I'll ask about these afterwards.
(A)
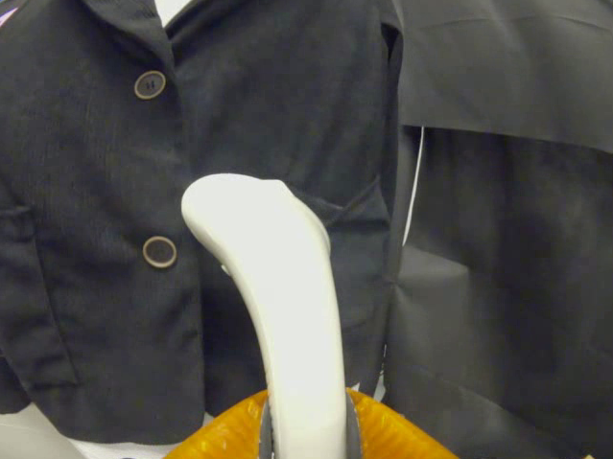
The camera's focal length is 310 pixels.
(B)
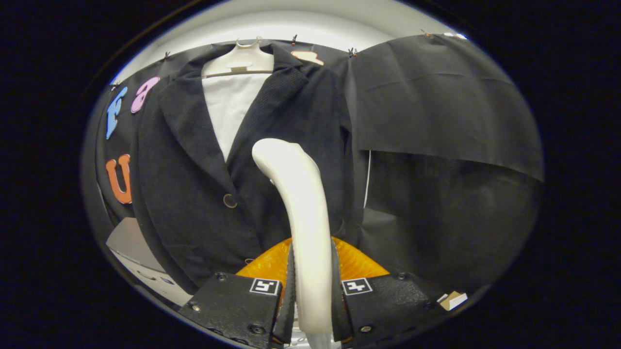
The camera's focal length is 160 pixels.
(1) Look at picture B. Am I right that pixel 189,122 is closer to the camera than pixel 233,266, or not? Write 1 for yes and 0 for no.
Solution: 1
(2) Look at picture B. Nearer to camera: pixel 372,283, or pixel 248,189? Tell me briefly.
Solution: Closer: pixel 372,283
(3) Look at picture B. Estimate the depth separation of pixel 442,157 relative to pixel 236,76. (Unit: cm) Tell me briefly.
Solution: Pixel 442,157 is farther by 23.1 cm.
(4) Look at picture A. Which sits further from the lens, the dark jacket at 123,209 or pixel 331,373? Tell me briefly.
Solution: The dark jacket at 123,209 is the farther one.
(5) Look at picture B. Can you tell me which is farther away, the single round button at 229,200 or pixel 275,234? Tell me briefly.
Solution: I'd go with pixel 275,234.
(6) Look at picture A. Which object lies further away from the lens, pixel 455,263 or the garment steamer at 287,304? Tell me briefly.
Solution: Pixel 455,263 is deeper.
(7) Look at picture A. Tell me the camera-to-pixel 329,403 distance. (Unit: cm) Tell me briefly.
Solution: The camera is 9.3 cm from pixel 329,403.
